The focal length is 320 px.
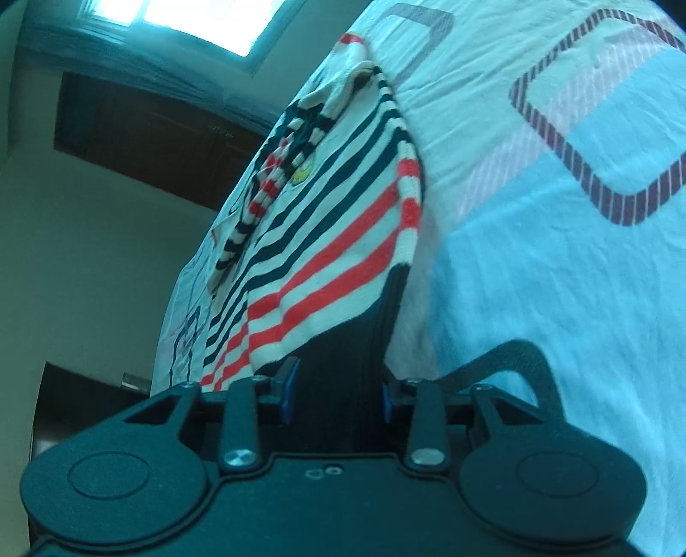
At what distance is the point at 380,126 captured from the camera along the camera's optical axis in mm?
207

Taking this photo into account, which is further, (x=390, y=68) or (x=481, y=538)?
(x=390, y=68)

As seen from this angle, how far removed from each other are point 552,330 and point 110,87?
253.7cm

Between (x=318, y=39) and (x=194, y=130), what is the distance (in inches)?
42.27

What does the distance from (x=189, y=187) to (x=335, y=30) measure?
166.5 cm

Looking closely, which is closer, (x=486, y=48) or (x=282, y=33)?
(x=486, y=48)

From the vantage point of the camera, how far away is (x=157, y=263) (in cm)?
208.7

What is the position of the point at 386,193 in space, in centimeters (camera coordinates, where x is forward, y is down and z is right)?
(18.2, -6.0, 2.8)

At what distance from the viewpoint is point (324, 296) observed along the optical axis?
0.675 feet

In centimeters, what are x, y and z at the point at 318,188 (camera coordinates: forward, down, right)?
(26.8, -9.2, -1.8)

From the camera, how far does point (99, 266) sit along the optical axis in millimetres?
1788

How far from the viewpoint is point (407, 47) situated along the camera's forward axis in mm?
232

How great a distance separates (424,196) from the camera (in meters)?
0.159

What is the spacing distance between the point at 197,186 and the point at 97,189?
34.91 inches

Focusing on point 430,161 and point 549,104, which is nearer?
point 549,104

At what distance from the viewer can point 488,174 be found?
127 mm

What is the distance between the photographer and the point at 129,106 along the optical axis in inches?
62.36

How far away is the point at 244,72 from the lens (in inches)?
64.00

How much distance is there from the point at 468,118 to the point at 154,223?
258.2cm

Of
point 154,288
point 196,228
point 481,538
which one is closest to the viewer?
point 481,538

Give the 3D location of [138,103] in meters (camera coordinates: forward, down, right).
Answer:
(1.590, -1.329, -1.398)

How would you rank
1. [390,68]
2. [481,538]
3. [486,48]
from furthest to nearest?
[390,68]
[486,48]
[481,538]

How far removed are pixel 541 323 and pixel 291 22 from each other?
2.099m
